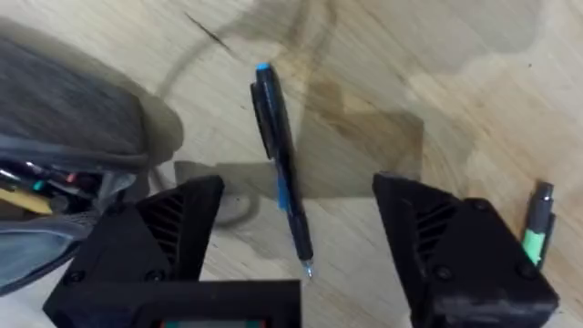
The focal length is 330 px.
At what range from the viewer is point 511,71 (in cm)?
19.1

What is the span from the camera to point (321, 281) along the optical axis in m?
0.241

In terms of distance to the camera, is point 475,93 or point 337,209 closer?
point 475,93

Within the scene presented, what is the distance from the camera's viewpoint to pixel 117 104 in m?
0.184

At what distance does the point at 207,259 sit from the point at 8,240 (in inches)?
4.41

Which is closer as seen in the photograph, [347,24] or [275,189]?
[347,24]

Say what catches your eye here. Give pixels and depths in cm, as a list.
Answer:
- slim dark blue-black pen [281, 155]: 20.2 cm

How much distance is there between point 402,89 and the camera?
196mm

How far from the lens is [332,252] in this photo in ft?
0.764

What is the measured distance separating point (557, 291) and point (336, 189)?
0.591ft

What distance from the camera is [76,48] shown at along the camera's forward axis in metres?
0.191

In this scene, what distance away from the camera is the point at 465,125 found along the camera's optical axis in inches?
7.94

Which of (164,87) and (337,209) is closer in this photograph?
(164,87)

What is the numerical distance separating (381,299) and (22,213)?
24.1cm

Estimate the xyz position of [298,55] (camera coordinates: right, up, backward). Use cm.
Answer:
(0.2, 6.0, -19.0)

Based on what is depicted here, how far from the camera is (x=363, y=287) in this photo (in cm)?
24.2

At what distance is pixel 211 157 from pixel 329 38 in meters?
0.101

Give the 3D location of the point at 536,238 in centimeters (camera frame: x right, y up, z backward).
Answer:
(15.6, -5.1, -21.5)
